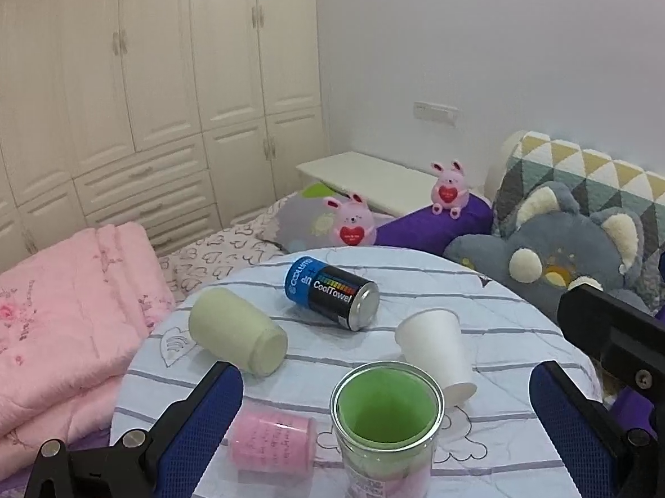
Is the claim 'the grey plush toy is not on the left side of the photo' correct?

yes

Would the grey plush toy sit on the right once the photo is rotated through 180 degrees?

no

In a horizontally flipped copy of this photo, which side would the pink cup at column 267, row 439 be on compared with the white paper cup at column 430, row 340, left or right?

right

